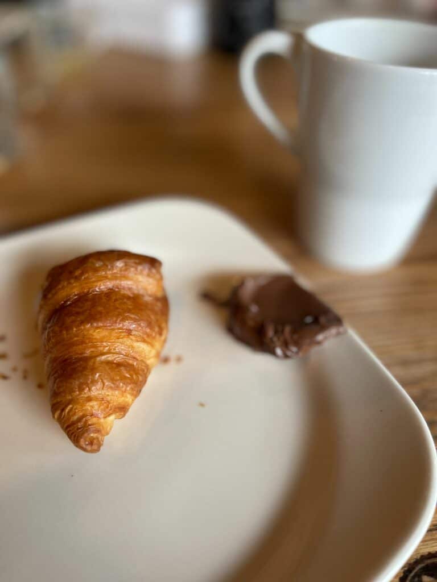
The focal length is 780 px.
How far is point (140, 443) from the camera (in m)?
0.30
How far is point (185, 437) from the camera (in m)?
0.30
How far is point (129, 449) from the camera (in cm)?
29.9
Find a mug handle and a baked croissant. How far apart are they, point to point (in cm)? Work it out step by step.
Mug handle: pixel (251, 83), depth: about 37.8 cm
Baked croissant: pixel (100, 338), depth: about 30.5 cm
Difference across the image: about 13.4 cm
Depth difference = 37.8 - 30.5 = 7.3 cm
Distance = sqrt(difference across the image^2 + depth difference^2) = sqrt(13.4^2 + 7.3^2) = 15.3 cm
